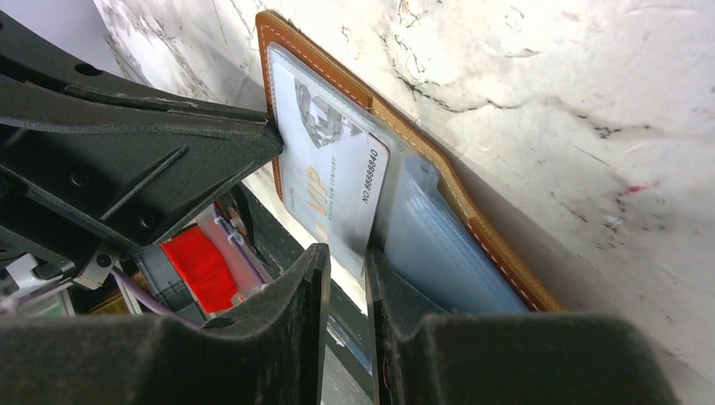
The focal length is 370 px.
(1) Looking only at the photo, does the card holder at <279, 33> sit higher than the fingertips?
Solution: yes
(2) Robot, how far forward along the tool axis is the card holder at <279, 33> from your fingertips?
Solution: about 39 mm
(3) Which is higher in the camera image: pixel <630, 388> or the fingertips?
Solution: the fingertips
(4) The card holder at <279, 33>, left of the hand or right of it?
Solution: left
